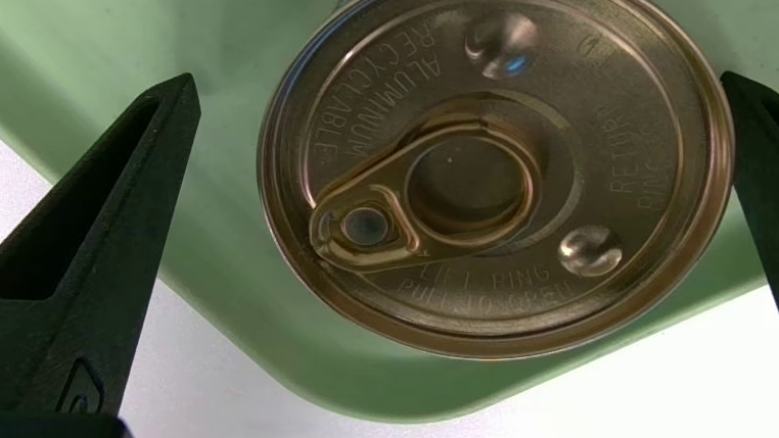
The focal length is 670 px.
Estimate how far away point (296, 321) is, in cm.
15.1
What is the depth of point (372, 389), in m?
0.16
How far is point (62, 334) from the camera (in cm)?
6.9
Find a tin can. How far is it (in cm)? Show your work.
Position in the image: (494, 167)
Edge pixels: (322, 298), (656, 8)
Size in the image = sqrt((656 - 322)^2 + (298 - 8)^2) = 442 px
Real size ≈ 6.4 cm
Distance = focal length * real size / size in the image = 670 * 6.4 / 442 = 9.7 cm
